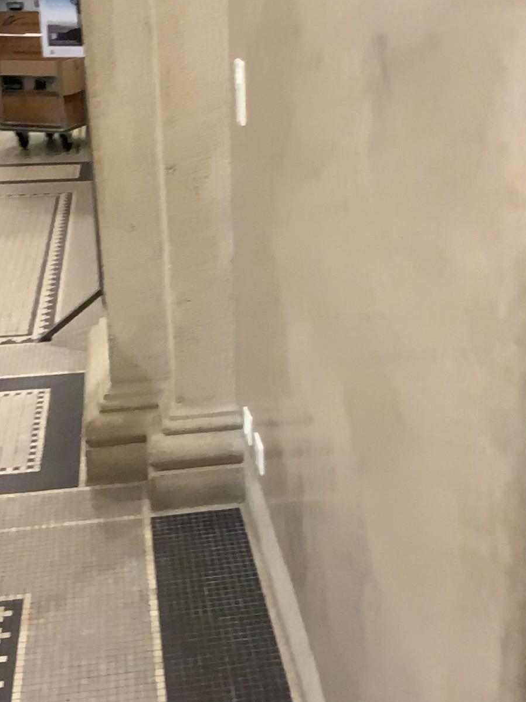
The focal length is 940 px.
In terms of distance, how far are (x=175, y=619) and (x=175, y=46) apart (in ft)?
4.52

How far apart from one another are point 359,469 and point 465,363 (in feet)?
1.61

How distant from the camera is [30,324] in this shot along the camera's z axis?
13.2ft

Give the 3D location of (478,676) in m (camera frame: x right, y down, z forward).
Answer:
(0.20, 0.29, 0.86)

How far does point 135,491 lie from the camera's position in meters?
2.75

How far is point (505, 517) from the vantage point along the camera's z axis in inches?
30.1

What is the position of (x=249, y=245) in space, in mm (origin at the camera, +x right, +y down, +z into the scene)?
(-31, -247, 2181)

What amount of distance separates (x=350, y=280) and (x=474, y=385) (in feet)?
1.53

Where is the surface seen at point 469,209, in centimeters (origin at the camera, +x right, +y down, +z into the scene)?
(18, -12, 79)

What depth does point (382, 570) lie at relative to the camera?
1209 millimetres

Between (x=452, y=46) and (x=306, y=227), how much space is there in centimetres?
73

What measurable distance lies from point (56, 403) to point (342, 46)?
2289 mm

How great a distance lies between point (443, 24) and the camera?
2.71 ft

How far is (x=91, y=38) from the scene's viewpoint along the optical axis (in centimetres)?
243

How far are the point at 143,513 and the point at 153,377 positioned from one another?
39 cm

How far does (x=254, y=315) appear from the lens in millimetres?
2206

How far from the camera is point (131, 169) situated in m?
2.52

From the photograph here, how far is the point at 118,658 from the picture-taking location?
6.95ft
